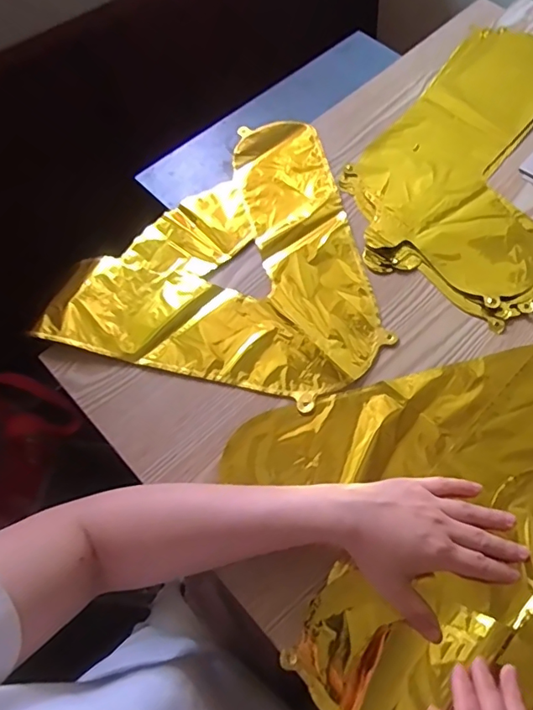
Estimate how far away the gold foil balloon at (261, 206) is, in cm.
56.7
